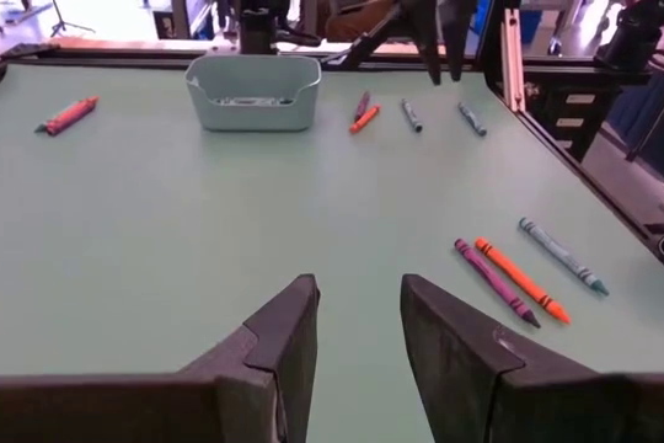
Would you need to subtract from the orange crayon at (492, 252)'s x-coordinate to reach the centre's x?
A. no B. yes
B
Seen from the camera, to align the gripper with the orange crayon at (492, 252), should I move the gripper left or right?
A. left B. right
B
